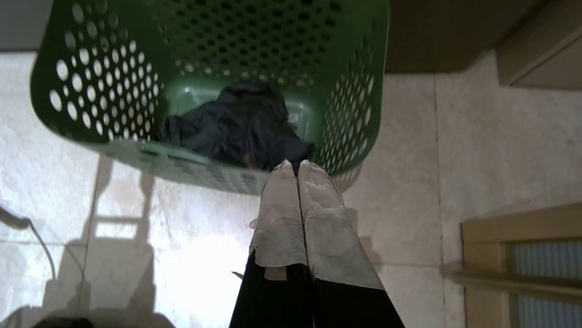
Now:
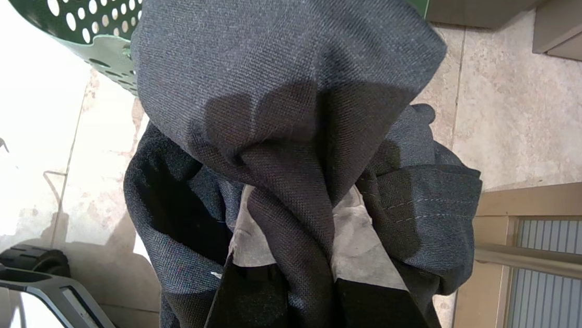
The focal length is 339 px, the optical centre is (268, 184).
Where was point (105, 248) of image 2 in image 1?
[126, 311]
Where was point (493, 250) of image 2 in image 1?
[488, 275]
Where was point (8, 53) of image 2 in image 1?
[30, 142]
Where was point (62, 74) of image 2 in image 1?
[78, 155]
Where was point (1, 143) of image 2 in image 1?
[28, 223]
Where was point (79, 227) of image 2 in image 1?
[101, 293]
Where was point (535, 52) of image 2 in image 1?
[502, 85]
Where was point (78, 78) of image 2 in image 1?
[92, 158]
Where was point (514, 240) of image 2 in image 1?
[508, 264]
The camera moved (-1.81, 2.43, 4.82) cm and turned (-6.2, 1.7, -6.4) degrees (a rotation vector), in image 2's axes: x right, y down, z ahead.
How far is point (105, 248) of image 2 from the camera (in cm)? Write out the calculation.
In image 1: (126, 311)
Lens distortion: small
With the camera's turn undone = (126, 311) rotated by (6.2, -1.7, 6.4) degrees = (108, 255)
Parallax in y = 255 − 248 = 7 px, too small to triangulate
Depth ≈ 55.2 cm
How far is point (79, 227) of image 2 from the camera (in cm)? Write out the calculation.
In image 1: (101, 293)
Lens distortion: small
With the camera's turn undone = (101, 293) rotated by (6.2, -1.7, 6.4) degrees = (84, 236)
Parallax in y = 236 − 227 = 9 px, too small to triangulate
Depth ≈ 55.3 cm
